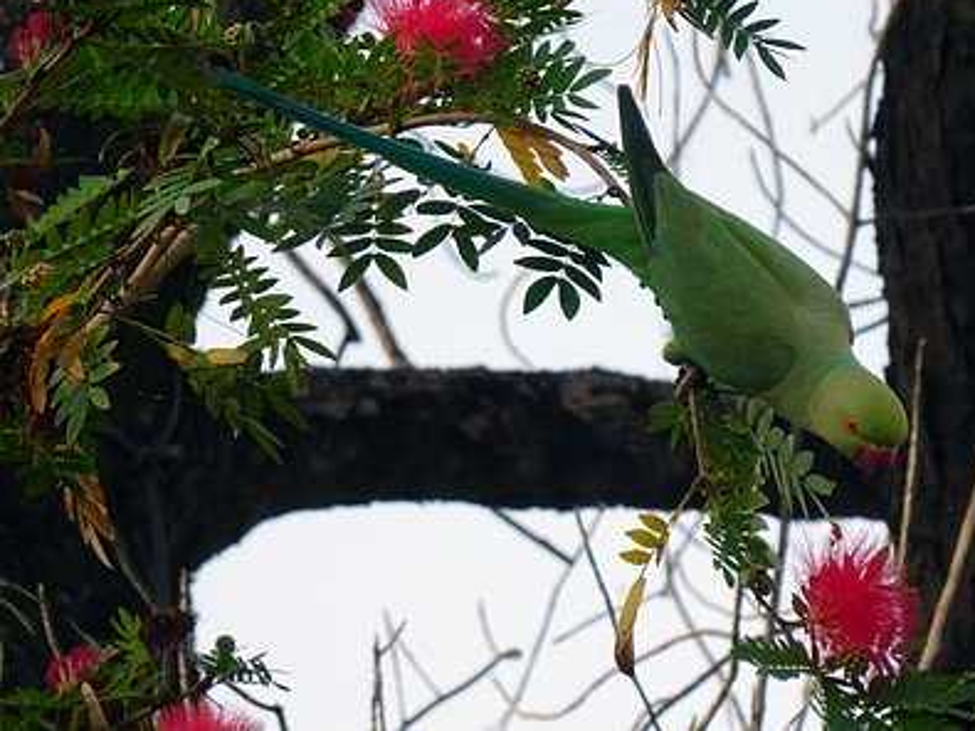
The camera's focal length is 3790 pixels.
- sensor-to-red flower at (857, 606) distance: 1.74 m.
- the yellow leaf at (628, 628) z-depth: 1.86 m.
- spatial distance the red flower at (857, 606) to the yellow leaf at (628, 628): 0.16 m.
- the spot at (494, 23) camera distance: 1.87 m.
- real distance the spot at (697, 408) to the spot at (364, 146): 0.23 m.
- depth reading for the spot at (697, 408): 1.94 m.
